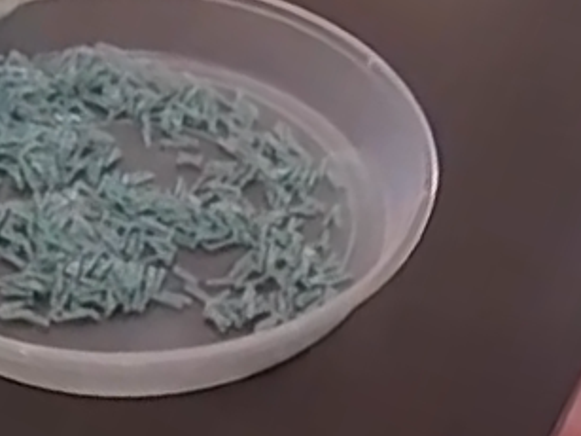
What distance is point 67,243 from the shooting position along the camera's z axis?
443 millimetres

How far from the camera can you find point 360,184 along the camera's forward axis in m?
0.490

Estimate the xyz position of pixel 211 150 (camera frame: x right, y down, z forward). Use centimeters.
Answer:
(-3.5, -2.9, 50.1)

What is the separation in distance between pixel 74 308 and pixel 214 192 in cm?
8.4

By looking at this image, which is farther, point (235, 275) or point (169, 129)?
point (169, 129)

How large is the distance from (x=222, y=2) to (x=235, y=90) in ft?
0.137

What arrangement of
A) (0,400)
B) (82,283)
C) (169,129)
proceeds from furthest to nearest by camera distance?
(169,129)
(82,283)
(0,400)

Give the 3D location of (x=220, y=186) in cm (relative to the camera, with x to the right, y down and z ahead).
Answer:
(-3.0, -1.3, 48.2)

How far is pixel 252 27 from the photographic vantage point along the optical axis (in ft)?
1.768

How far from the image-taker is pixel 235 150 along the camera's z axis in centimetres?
50.2

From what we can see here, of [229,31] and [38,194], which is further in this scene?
[229,31]

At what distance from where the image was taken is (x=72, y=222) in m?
0.450

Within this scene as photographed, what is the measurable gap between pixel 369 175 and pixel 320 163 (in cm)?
2.2

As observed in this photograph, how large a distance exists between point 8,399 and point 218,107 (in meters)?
0.184

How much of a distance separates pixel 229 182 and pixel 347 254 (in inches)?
2.50

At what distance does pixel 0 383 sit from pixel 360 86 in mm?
212

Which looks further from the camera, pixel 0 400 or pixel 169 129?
pixel 169 129

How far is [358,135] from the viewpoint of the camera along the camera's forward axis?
1.676 ft

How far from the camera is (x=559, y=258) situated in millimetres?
503

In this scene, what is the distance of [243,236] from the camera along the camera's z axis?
1.507 feet

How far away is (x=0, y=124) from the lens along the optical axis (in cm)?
49.8

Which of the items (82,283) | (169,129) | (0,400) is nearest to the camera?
(0,400)

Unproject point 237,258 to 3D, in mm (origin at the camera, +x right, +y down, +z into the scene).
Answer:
(-21, 16, 451)
